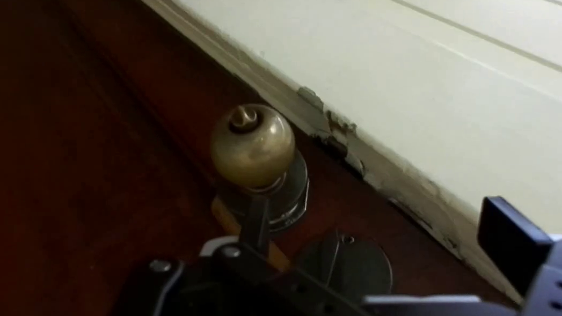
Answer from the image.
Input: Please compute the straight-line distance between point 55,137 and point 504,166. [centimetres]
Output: approximately 42.8 centimetres
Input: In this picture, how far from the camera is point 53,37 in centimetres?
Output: approximately 56.2 centimetres
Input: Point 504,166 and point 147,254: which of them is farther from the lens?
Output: point 147,254
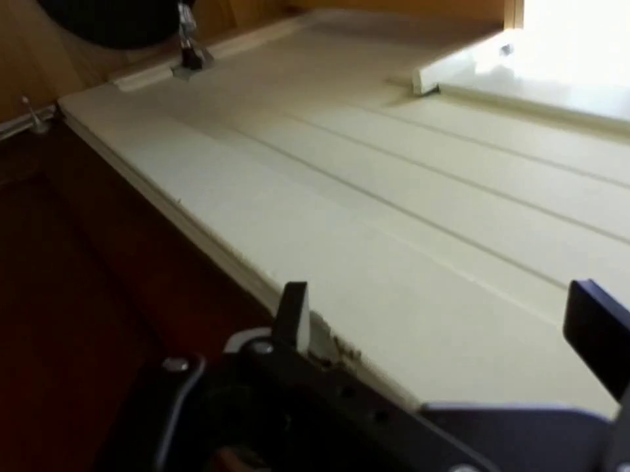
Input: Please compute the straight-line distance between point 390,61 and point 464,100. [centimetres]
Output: approximately 25.6 centimetres
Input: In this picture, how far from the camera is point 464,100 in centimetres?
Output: approximately 68.3 centimetres
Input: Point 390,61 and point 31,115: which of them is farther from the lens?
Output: point 31,115
